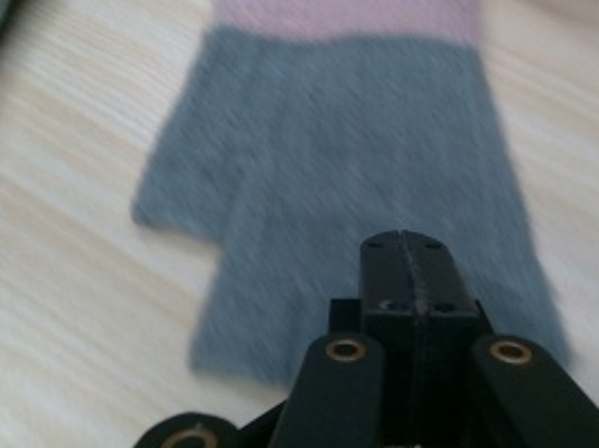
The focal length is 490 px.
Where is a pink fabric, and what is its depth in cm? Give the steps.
Position in the image: (302, 3)
Edge pixels: (217, 4), (476, 4)
Apparent size = 476 - 217 = 259 px
Physical size ≈ 9.1 cm
Distance from the camera = focal length * physical size / apparent size = 490 * 9.1 / 259 = 17.2 cm
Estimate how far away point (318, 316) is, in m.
0.12
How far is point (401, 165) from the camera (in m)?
0.15
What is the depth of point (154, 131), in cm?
14.9
